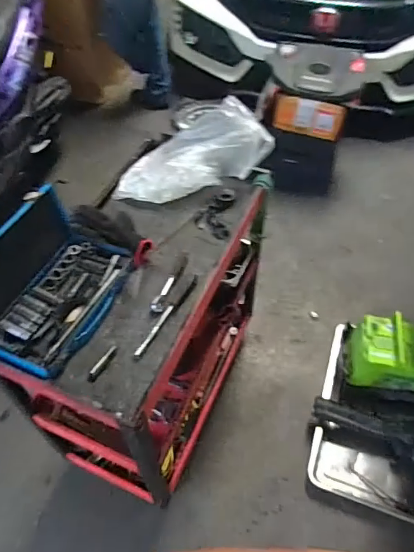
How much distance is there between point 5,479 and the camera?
54.98 inches

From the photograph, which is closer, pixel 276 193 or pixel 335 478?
pixel 335 478

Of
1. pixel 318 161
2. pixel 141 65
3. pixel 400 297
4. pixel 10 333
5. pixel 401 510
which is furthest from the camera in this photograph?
pixel 141 65

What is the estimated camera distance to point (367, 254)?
5.816 feet

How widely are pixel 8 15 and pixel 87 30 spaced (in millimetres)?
715

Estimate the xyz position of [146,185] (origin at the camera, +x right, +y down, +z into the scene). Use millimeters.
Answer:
(-145, -216, 1063)

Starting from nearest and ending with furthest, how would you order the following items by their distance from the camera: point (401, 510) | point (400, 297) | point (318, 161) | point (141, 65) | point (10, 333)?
point (10, 333)
point (401, 510)
point (400, 297)
point (318, 161)
point (141, 65)

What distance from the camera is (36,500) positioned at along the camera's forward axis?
1.35m

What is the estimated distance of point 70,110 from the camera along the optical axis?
2549mm

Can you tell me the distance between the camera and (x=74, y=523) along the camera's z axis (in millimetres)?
1303

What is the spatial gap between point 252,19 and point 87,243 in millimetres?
1982

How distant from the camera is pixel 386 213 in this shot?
72.90 inches

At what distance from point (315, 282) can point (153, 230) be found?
890 mm

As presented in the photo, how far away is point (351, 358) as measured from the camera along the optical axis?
56.64 inches

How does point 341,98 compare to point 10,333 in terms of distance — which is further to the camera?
point 341,98

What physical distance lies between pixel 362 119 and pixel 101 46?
1447mm

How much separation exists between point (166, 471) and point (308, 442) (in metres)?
0.46

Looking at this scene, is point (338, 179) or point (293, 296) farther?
point (338, 179)

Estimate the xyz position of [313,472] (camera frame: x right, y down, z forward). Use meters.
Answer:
(0.314, 0.583, 1.336)

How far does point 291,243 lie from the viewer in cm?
187.1

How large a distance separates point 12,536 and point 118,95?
2.18 metres

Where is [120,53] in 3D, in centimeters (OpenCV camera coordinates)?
(-46.9, -120.0, 239.5)

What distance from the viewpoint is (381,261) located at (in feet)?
5.68
